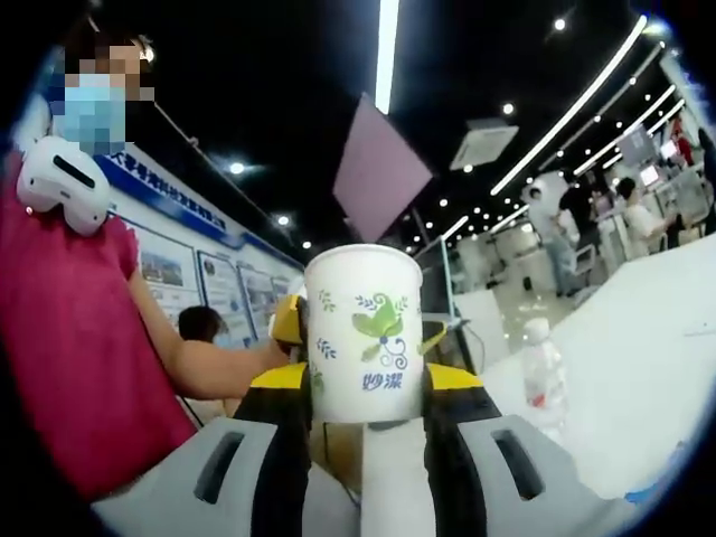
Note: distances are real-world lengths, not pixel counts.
**Question:** How far off is the spot at column 247, row 337 from the spot at column 470, row 141?
**Answer:** Approximately 358 cm.

**Question:** Which is at a greater distance from the camera, the paper cup located at column 365, row 333 or the spot at column 421, row 457?
**Answer:** The spot at column 421, row 457 is the farther one.

**Question:** Can you tell me which is farther away, the spot at column 238, row 257 or the spot at column 200, row 266?
**Answer:** The spot at column 238, row 257 is further away.

**Question:** Which is the more distant of the spot at column 166, row 190 and the spot at column 470, row 141?
**Answer:** the spot at column 470, row 141

**Question:** Camera distance of the spot at column 247, row 337?
**Answer:** That's 220 cm.

**Question:** From the camera, how far is the spot at column 529, row 275?
**Answer:** 384 cm.

**Question:** In three-dimensional space, how far apart are the spot at column 200, row 266 and the paper cup located at column 365, row 333?
**Answer:** They're about 223 cm apart.

